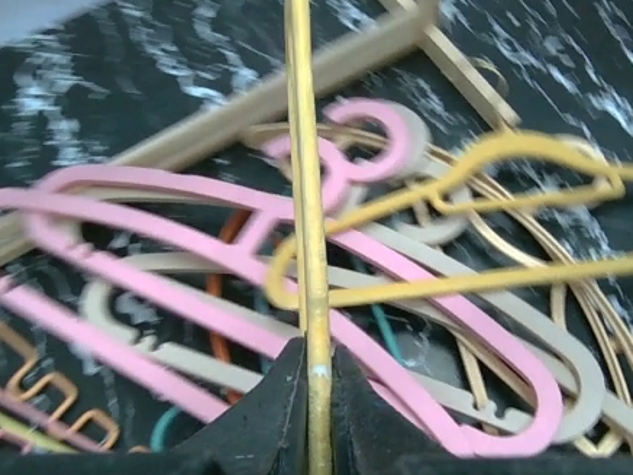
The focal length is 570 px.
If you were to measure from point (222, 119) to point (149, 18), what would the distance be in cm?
19.6

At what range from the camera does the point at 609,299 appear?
0.426 meters

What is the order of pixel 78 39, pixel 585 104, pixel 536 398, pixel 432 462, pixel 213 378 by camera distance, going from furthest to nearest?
pixel 78 39 > pixel 585 104 > pixel 213 378 > pixel 536 398 > pixel 432 462

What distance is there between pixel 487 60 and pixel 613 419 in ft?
1.120

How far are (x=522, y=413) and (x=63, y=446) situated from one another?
31.9 cm

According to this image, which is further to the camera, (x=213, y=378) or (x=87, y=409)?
(x=87, y=409)

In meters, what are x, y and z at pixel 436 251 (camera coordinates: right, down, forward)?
(0.088, 0.010, 0.415)

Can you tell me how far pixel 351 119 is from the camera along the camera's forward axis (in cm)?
47.7

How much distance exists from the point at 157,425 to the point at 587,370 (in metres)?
0.307

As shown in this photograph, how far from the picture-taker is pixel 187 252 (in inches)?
17.11

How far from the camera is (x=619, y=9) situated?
55.4 centimetres

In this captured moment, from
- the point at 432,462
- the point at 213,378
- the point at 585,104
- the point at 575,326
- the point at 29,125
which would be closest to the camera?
the point at 432,462

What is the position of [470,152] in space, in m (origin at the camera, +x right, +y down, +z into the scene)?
(0.121, -0.066, 0.450)

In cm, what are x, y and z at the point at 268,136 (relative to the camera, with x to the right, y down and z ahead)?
(-4.1, -8.6, 49.5)

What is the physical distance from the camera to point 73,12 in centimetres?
62.4

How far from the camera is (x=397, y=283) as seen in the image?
409mm

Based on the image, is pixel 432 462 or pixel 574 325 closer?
pixel 432 462

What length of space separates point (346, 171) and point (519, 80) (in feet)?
0.679

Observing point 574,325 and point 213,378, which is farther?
point 574,325

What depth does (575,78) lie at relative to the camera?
1.714ft

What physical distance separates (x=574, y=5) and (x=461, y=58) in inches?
5.84

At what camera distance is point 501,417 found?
386 mm

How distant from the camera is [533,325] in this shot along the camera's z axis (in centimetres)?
38.3
